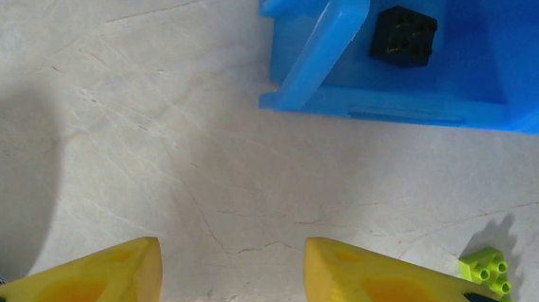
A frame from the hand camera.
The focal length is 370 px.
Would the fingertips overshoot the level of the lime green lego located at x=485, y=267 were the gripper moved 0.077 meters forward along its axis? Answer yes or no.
No.

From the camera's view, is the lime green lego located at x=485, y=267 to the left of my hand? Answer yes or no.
No.

